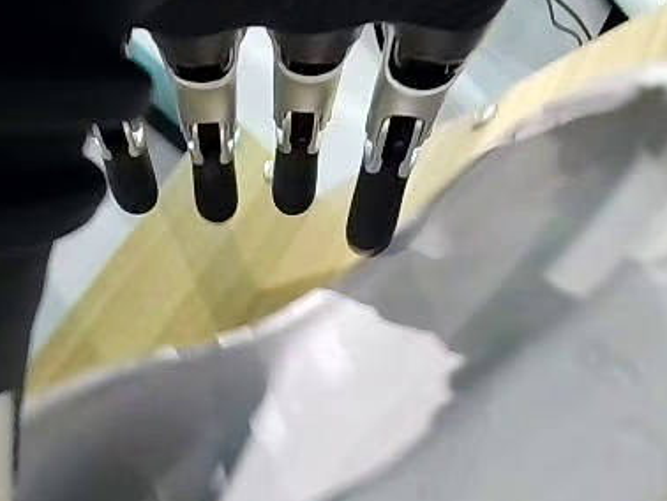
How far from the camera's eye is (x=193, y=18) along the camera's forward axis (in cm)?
7.5

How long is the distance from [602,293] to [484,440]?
0.035 meters

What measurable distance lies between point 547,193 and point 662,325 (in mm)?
41

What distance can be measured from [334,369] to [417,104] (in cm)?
7.5

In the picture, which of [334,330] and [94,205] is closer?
[94,205]

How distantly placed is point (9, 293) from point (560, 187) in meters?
0.122

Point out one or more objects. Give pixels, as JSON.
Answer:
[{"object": "grey slipper", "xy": [556, 418]}]

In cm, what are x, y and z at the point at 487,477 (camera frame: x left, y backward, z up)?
(-2.9, -10.8, -4.3)

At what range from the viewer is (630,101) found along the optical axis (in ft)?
0.422

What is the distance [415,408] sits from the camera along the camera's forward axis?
4.81 inches

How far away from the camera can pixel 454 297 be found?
144 mm

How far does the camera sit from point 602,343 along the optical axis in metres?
0.111

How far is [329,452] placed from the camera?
0.135 m

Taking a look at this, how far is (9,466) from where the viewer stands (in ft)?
0.212

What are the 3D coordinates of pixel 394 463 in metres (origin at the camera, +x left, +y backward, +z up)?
(-0.012, -0.109, -0.041)

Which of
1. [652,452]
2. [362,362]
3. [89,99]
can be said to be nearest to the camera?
[89,99]

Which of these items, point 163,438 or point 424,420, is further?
point 163,438

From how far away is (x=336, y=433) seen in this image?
0.139 metres
